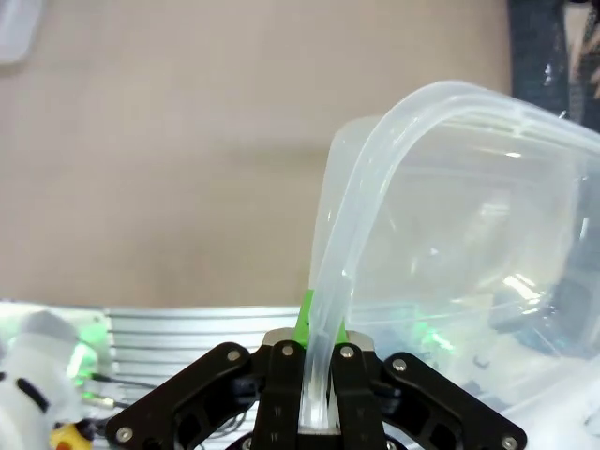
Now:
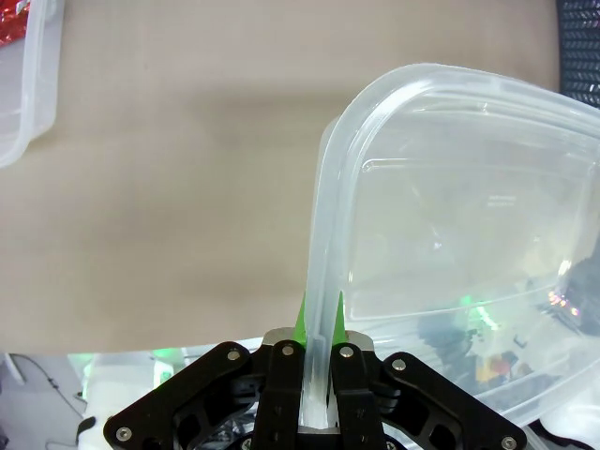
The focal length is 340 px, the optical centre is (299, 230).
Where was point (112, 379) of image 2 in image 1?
[29, 345]
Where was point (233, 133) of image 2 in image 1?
[174, 83]
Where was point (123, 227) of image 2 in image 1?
[59, 160]
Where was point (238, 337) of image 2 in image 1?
[153, 302]
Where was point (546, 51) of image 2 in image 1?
[495, 52]
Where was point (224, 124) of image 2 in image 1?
[167, 73]
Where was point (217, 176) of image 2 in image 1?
[153, 121]
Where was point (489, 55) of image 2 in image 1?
[432, 46]
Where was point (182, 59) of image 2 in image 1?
[142, 16]
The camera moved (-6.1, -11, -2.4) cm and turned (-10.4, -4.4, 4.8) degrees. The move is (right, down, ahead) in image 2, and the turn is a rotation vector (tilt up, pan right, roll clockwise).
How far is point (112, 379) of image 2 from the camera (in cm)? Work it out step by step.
In image 1: (29, 345)
Lens distortion: too large to triangulate
Estimated depth ~ 46.2 cm
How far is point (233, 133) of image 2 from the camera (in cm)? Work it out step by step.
In image 1: (174, 83)
Lens distortion: too large to triangulate
Estimated depth ~ 33.2 cm
